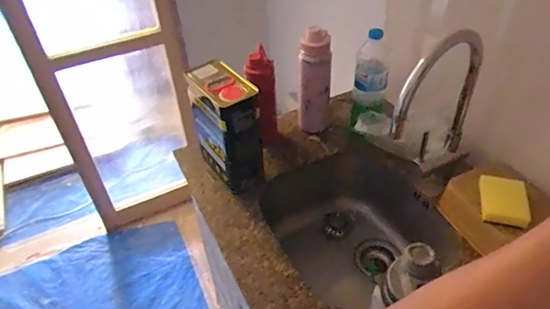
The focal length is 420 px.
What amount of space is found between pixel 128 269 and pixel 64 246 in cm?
36.3

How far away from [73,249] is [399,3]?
176.6 cm

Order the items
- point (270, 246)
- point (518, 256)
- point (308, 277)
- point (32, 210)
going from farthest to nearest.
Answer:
point (32, 210)
point (308, 277)
point (270, 246)
point (518, 256)

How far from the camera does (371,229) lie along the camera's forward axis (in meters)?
1.165

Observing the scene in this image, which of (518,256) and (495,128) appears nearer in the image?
(518,256)

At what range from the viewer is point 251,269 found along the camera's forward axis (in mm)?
828

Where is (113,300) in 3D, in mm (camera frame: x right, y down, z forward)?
(-703, 631, 1836)

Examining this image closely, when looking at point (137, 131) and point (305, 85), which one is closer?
point (305, 85)

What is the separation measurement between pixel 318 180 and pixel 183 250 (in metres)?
1.107

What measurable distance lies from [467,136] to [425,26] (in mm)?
325

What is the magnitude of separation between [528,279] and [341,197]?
2.850 ft

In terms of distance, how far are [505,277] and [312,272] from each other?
90.6 cm

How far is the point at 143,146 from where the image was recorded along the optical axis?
239.2cm

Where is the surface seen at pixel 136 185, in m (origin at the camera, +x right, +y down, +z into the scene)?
(-0.762, 0.167, 2.320)

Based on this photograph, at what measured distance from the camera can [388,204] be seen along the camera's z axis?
45.49 inches

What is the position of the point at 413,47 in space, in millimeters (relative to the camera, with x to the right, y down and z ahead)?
(358, -278, 1096)

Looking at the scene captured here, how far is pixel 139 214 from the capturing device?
2134 mm

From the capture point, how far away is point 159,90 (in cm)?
226.0

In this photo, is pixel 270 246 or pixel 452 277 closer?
pixel 452 277

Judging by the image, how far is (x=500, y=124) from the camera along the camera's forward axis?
0.893m

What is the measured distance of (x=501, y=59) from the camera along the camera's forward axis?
0.867 metres

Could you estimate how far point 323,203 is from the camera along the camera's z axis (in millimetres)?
1151

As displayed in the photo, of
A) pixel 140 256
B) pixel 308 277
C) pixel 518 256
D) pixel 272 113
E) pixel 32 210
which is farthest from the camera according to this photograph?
pixel 32 210
